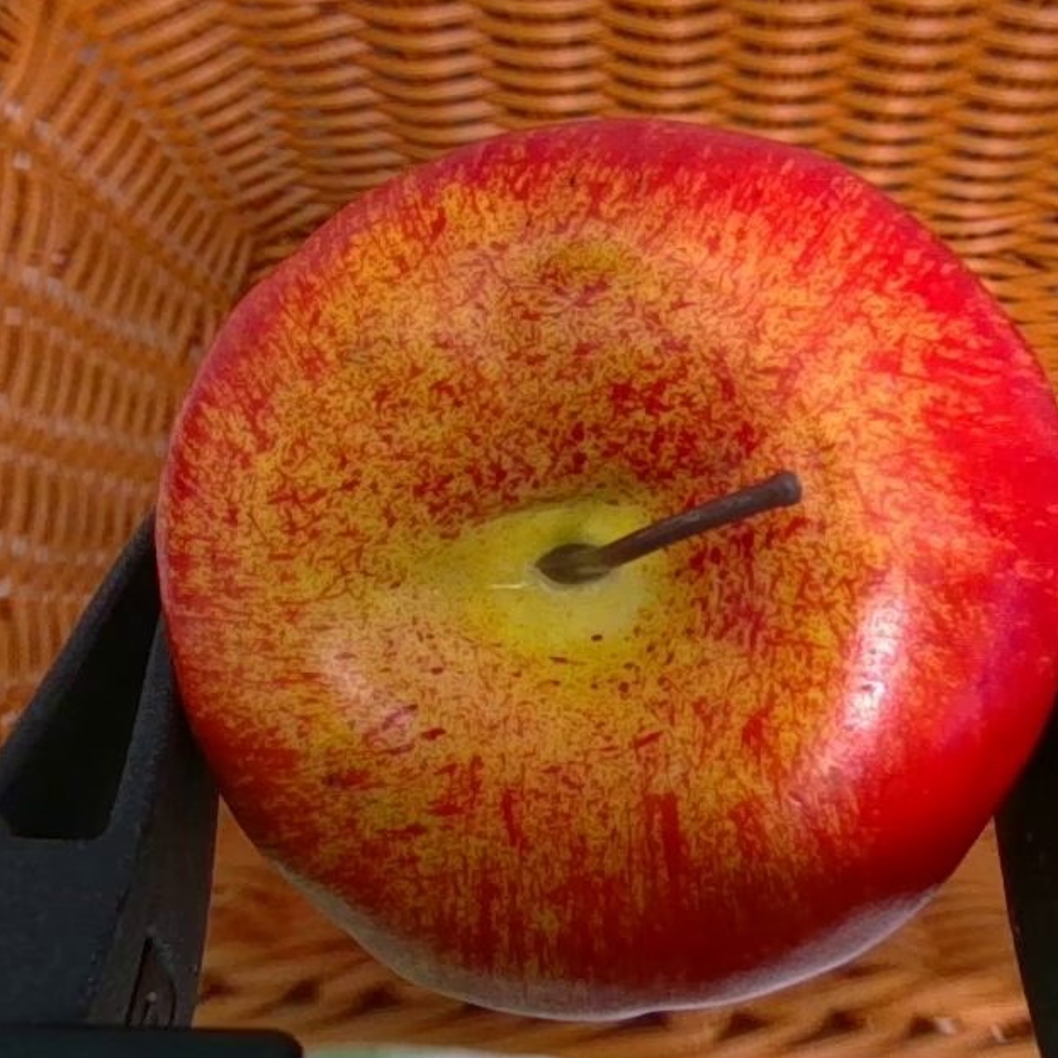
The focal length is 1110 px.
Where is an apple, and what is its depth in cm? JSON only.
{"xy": [622, 775], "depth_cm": 7.5}
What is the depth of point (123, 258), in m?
0.23
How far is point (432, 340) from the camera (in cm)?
7.9
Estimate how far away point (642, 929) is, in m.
0.08
